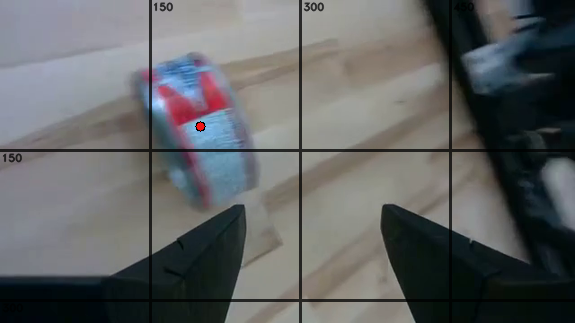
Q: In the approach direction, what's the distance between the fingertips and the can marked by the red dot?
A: 31 millimeters
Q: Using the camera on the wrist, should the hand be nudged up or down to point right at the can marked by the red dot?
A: up
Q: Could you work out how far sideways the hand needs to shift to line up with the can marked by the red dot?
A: 50 millimeters left
